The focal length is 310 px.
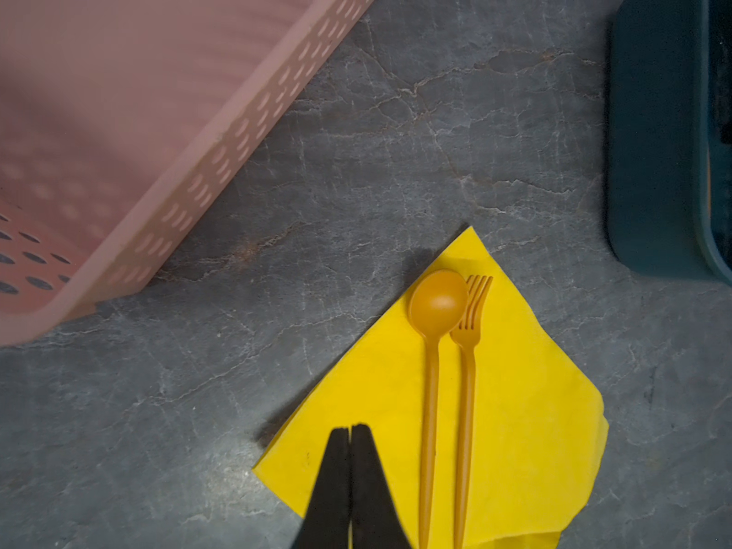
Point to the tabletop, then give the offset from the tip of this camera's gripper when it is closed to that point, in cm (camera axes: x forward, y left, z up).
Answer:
[327,166], offset (10.1, 1.7, 11.4)

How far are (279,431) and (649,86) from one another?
335mm

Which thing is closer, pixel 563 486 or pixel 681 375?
pixel 563 486

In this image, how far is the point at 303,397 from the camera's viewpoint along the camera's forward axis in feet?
0.62

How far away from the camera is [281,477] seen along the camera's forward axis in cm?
17.7

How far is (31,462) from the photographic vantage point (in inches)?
5.68

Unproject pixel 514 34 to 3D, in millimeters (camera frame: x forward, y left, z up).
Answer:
(244, -113, 173)

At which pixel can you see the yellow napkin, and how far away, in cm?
(530, 417), 23.7 cm

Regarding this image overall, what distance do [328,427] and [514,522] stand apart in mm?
157

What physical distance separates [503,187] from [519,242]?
0.132 ft

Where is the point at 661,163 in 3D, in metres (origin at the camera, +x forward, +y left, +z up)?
(0.225, -0.200, 0.071)

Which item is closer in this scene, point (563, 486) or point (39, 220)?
point (39, 220)

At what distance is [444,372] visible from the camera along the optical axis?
8.50 inches

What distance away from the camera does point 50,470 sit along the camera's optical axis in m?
0.15

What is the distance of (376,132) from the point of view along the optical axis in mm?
206

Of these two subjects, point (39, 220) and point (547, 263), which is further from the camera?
point (547, 263)

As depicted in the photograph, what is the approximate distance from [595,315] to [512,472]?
134 mm

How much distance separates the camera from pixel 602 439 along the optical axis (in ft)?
0.84

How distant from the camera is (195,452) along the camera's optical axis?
16.8 cm
